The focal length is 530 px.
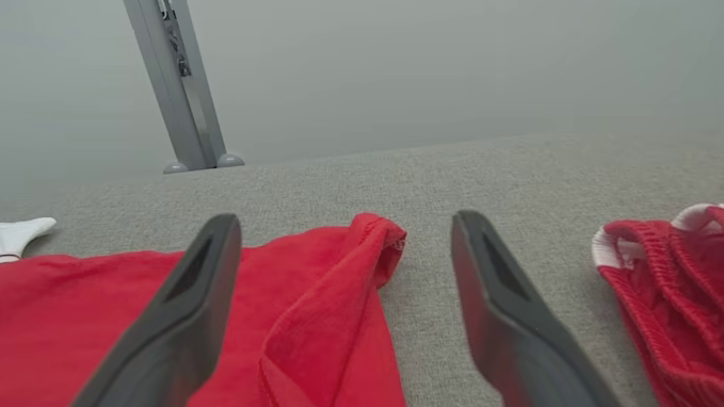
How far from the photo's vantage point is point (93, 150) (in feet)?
2.382

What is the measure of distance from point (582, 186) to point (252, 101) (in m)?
0.479

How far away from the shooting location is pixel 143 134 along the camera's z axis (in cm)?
71.5

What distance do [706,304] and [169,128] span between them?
660 millimetres

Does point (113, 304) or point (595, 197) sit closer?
point (113, 304)

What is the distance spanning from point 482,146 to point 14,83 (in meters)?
0.630

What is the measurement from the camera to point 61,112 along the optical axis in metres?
0.695

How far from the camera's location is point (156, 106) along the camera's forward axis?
2.276 feet

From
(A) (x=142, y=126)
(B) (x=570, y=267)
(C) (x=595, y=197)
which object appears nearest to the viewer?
(B) (x=570, y=267)

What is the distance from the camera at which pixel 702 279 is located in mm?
226

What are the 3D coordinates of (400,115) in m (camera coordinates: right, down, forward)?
(0.049, -0.121, 0.709)

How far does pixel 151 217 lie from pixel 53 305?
9.7 cm

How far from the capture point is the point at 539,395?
71 mm

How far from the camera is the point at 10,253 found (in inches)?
12.62

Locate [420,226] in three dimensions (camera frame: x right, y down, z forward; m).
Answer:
(0.034, 0.013, 0.319)

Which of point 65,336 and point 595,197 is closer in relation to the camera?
point 65,336

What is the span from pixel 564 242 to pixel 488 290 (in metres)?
0.231

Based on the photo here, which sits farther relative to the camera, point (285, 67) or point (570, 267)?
point (285, 67)

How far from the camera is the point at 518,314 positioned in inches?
3.15

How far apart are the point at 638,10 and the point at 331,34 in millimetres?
372

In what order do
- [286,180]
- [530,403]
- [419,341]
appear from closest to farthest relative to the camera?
1. [530,403]
2. [419,341]
3. [286,180]

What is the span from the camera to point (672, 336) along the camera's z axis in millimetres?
223

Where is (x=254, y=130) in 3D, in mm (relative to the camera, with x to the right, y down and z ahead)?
(-153, -104, 725)
